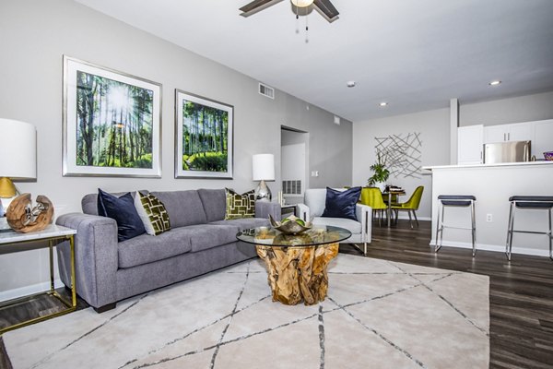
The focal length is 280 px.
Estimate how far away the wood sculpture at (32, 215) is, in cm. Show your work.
Edges: (5, 213), (54, 213)
Actual span ~ 35.1 cm
Span in the image = 54 - 5 = 49 px
Depth = focal length * actual span / span in the image = 280 * 35.1 / 49 = 200.6 cm
